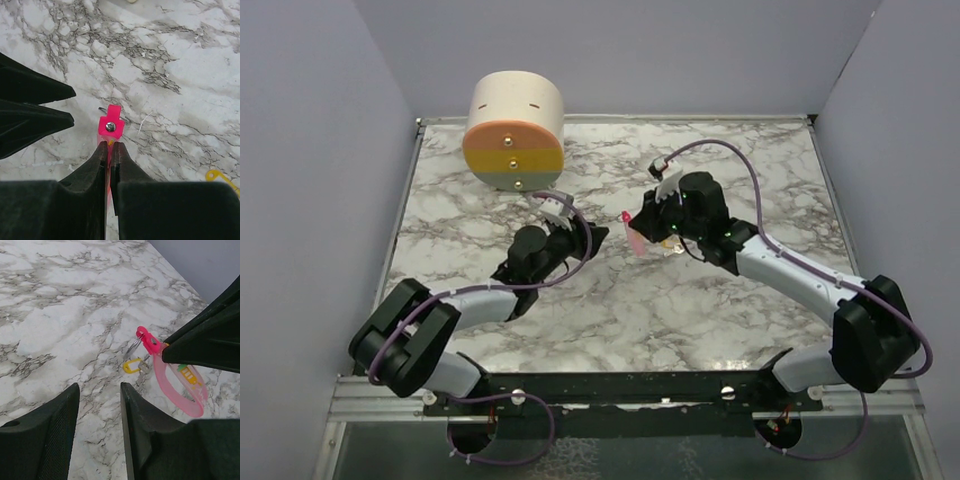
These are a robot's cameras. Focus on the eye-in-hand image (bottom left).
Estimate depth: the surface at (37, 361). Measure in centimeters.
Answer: 28.2cm.
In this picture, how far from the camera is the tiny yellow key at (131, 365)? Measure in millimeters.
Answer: 357mm.
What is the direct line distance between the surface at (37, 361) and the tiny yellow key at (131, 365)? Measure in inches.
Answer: 6.3in.
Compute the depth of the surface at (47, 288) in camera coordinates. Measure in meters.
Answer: 0.371m.
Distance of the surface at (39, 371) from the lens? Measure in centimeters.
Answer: 27.5cm.
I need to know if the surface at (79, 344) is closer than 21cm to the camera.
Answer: No.
